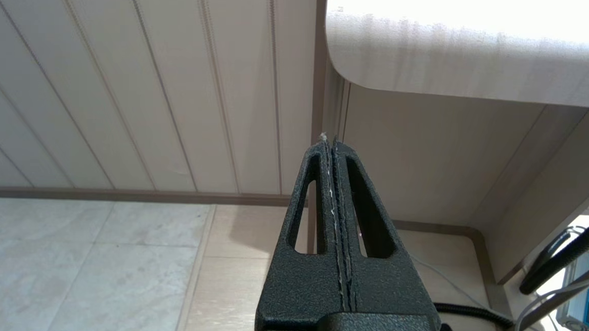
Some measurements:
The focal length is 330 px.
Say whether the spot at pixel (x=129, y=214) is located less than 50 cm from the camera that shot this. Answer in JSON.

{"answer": false}

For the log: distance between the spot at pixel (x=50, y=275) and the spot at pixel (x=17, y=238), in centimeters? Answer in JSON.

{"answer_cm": 17.8}

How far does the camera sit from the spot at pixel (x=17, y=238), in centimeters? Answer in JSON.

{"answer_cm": 89.6}

